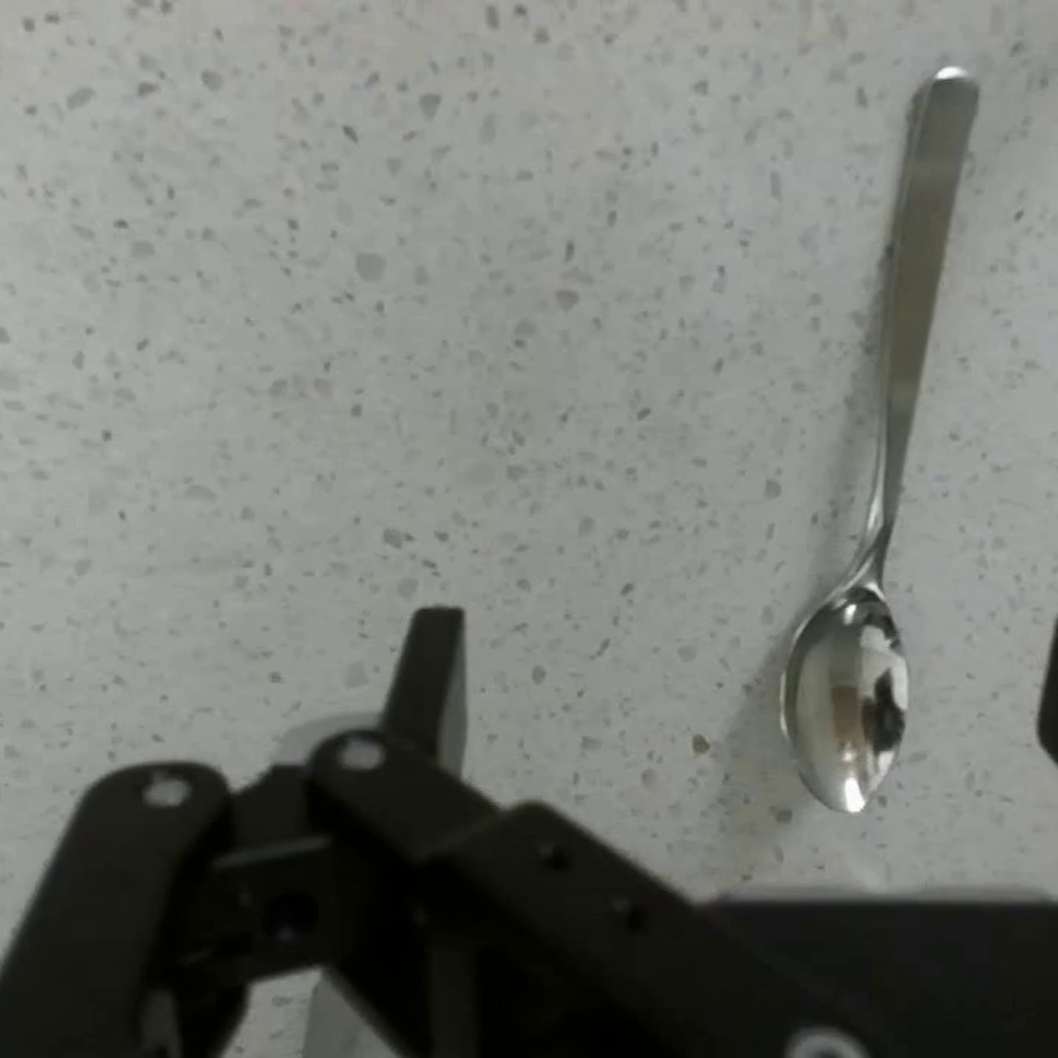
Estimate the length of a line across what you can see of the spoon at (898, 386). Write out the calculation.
Physical size ~ 16.2 cm
Edge pixels: (825, 805), (955, 68)
Size in the image = sqrt((955 - 825)**2 + (805 - 68)**2) = 748 px
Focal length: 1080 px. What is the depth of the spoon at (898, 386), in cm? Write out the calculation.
Depth = focal length * physical size / size in the image = 1080 * 16.2 / 748 = 23.4 cm
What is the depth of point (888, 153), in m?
0.216
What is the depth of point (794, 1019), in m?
0.071
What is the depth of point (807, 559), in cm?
25.1
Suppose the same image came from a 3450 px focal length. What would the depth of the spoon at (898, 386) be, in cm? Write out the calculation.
Depth = focal length * physical size / size in the image = 3450 * 16.2 / 748 = 74.7 cm
